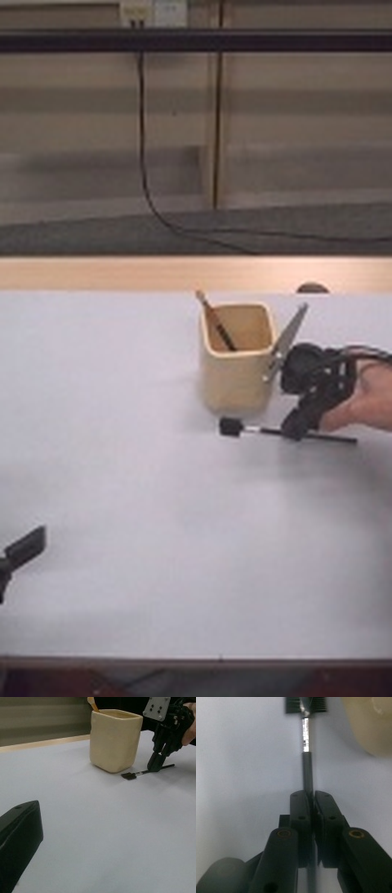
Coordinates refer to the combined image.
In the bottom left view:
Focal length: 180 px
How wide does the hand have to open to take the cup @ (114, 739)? 9.8 cm
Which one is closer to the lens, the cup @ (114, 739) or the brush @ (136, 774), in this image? the cup
